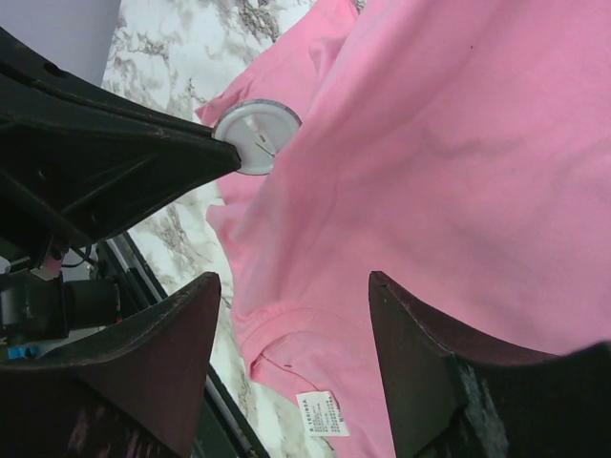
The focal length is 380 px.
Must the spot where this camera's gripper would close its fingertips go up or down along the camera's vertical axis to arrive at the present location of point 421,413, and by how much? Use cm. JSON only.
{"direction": "down", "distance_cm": 1.9}

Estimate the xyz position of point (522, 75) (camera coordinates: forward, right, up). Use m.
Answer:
(0.189, 0.109, 0.079)

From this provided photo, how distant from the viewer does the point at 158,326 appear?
9.0 centimetres

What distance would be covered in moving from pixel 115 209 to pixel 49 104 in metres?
0.054

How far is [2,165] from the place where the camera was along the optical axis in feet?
0.452

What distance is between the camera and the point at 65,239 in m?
0.171

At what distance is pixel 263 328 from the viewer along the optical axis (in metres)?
0.305

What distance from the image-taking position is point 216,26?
14.62 inches

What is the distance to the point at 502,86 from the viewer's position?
0.195 metres

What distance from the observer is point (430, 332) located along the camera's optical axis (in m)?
0.084

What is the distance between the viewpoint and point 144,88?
0.473 meters

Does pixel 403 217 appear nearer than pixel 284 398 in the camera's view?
Yes

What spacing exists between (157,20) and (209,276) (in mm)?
445

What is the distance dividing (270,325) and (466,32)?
239 millimetres

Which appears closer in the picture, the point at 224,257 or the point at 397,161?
the point at 397,161

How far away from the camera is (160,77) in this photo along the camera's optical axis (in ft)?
1.460

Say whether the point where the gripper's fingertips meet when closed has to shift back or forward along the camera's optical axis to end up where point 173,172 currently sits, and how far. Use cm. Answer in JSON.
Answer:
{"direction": "forward", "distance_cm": 2.3}

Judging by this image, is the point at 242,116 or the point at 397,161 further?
the point at 397,161

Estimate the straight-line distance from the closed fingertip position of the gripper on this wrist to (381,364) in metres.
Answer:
0.047

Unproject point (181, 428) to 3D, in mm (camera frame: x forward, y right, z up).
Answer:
(102, -35, -54)

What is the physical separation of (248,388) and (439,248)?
21.5 cm

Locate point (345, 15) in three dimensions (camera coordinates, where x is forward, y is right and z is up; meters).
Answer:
(0.265, 0.026, 0.153)

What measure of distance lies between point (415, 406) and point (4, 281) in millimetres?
460

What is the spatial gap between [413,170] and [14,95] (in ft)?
0.636

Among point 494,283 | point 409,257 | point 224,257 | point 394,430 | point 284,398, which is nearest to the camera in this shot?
point 394,430

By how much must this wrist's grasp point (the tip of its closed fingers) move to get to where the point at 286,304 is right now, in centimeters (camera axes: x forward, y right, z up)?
(14.3, -1.0, -3.8)

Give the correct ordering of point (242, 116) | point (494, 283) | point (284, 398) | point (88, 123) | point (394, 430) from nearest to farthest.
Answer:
point (394, 430), point (88, 123), point (242, 116), point (494, 283), point (284, 398)
